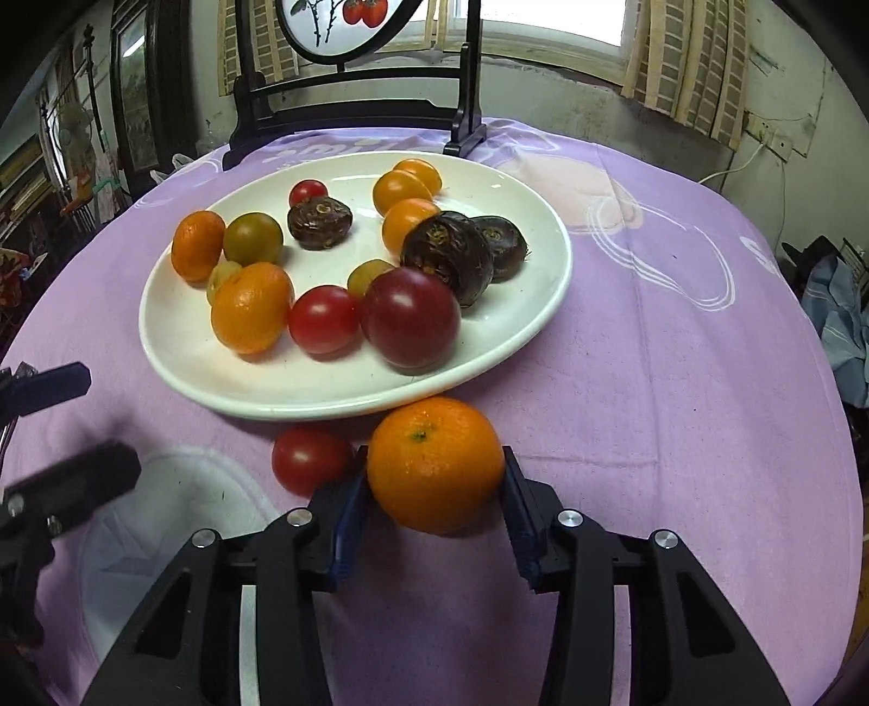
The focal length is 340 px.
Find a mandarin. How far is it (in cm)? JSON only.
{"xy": [435, 462], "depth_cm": 9.0}
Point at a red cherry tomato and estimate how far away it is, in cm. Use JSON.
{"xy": [310, 459], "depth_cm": 10.3}
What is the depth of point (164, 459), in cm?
11.7
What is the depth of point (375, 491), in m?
0.10
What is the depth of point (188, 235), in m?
0.15
